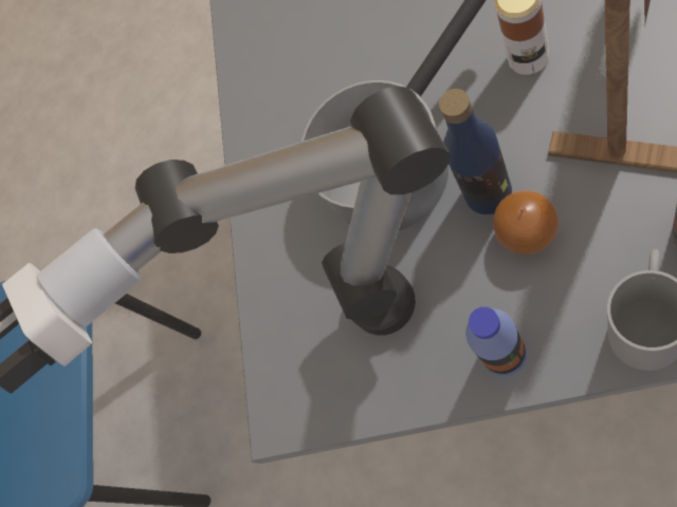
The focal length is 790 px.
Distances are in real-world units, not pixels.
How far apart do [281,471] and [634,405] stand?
73.9 cm

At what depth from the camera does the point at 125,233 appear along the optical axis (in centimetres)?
75.6

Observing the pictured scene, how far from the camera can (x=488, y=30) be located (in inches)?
41.79

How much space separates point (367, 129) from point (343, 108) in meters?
0.37

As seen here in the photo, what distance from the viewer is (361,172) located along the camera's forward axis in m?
0.68

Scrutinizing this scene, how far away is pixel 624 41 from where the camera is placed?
2.348 ft

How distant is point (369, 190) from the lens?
2.337 ft

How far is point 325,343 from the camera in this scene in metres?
0.99

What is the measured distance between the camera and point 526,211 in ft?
2.92

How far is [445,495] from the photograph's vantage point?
1.58 metres

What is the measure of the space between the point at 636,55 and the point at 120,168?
4.826ft

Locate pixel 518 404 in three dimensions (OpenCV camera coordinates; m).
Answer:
(0.205, 0.171, 0.893)

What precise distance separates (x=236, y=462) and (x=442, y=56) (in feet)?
3.63

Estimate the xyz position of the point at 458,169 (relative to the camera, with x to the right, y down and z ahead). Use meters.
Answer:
(0.131, -0.092, 0.865)

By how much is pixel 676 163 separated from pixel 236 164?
0.52m

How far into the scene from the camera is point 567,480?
1515 mm

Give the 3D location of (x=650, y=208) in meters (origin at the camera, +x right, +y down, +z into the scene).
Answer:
(0.365, -0.053, 0.916)
